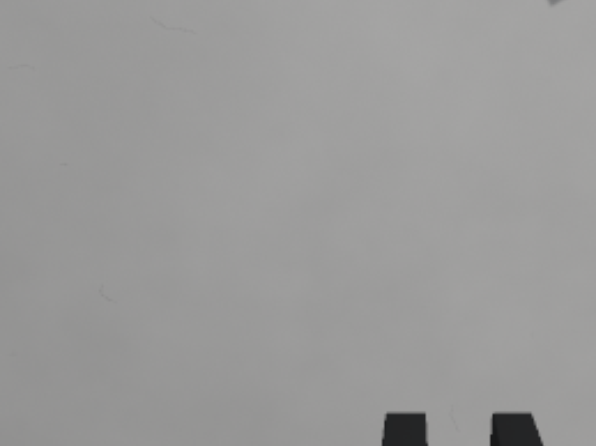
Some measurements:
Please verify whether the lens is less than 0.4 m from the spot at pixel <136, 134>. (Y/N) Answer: Y
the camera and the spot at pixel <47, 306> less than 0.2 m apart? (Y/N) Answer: N
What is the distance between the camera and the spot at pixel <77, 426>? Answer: Approx. 0.308 m
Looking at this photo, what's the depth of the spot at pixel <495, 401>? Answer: Approx. 0.286 m
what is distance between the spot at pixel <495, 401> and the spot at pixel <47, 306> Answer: Approx. 0.172 m
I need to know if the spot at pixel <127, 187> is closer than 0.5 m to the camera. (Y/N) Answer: Y
